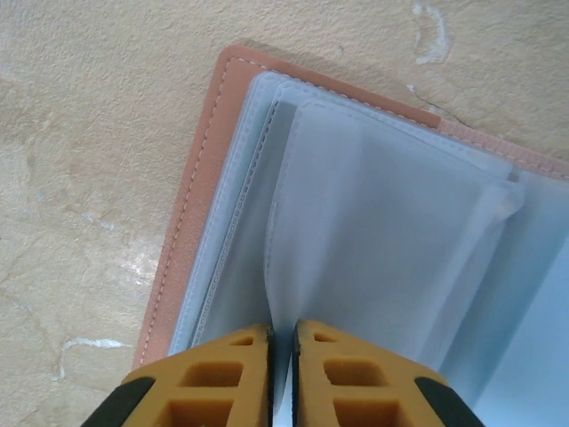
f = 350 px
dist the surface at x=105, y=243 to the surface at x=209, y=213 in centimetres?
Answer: 3.4 centimeters
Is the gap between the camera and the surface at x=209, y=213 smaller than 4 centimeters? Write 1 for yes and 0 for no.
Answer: 0
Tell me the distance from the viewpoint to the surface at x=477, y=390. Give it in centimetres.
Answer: 9.9 centimeters
